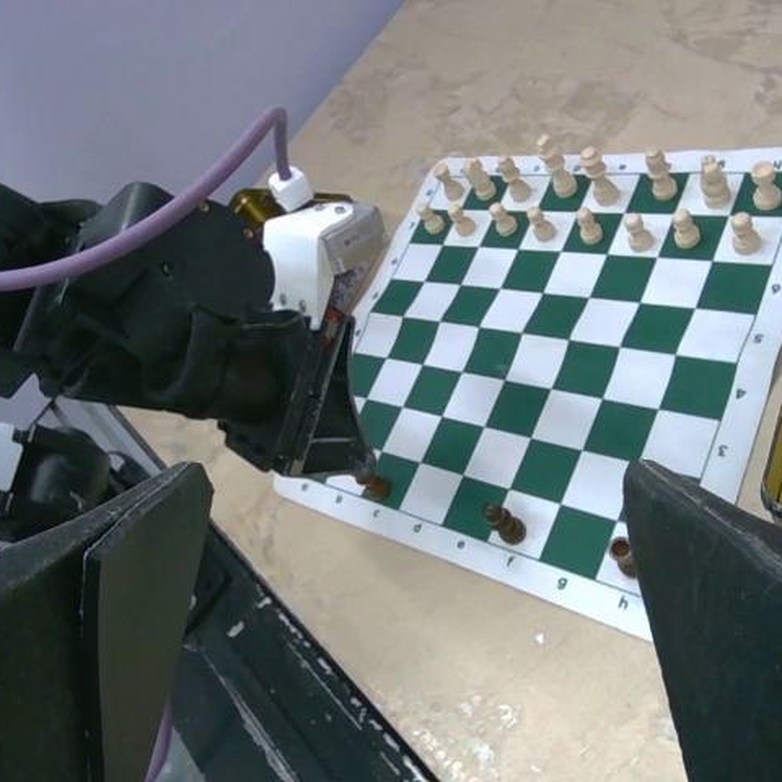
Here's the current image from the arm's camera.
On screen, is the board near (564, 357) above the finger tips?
Yes.

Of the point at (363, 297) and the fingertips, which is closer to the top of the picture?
The point at (363, 297) is nearer the top of the picture than the fingertips.

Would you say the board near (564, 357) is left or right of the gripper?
Confirmed: right.

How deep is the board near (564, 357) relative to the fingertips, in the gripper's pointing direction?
Approx. 9.6 inches.

